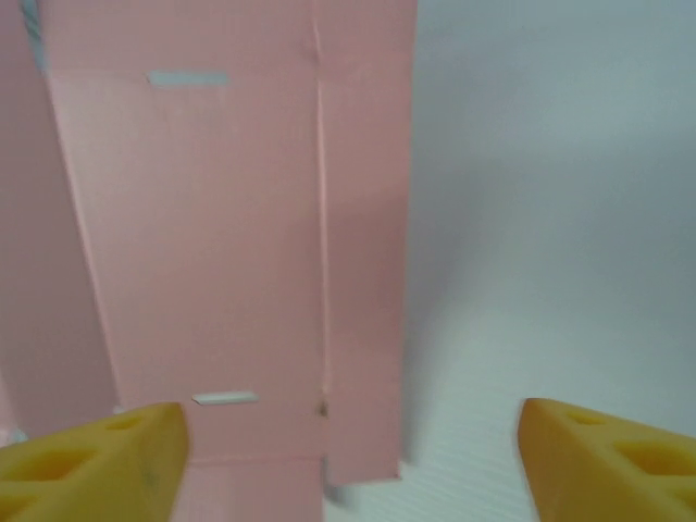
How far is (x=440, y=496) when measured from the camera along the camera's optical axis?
20.7cm

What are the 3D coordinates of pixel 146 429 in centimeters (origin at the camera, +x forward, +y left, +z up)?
(7.8, 3.8, -3.1)

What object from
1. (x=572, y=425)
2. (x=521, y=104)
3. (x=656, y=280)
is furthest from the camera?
(x=521, y=104)

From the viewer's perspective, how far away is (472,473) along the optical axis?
20.2 centimetres

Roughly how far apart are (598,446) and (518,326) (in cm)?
15.0

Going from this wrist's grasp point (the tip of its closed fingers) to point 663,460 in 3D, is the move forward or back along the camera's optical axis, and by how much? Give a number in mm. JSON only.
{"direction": "back", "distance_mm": 23}

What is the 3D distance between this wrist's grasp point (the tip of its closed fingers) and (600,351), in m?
0.147

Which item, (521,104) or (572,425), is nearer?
(572,425)

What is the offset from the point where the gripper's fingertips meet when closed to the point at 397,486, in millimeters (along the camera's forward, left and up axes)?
(127, -24, -83)

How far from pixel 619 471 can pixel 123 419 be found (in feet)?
0.284

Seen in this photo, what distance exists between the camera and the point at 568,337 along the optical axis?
7.81 inches

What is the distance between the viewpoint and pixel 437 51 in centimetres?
30.5

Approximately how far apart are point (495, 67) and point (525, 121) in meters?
0.050

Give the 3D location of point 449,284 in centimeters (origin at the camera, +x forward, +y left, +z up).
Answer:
(24.1, -5.6, -1.4)

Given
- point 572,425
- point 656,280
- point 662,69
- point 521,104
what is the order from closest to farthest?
point 572,425, point 656,280, point 662,69, point 521,104

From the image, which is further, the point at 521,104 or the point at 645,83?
the point at 521,104

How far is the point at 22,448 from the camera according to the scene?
0.231 ft

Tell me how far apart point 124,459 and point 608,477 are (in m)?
0.077

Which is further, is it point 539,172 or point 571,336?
point 539,172

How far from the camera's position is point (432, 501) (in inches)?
8.20

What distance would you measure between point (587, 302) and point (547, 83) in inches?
5.25

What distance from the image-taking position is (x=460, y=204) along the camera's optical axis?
253mm

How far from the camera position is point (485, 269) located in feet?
0.761

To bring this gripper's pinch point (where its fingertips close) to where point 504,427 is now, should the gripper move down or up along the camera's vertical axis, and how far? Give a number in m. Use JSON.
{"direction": "down", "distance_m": 0.044}

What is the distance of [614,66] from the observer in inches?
8.96

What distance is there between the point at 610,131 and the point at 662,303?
93 millimetres

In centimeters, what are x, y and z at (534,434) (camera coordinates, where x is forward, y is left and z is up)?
(8.7, -3.8, -3.6)
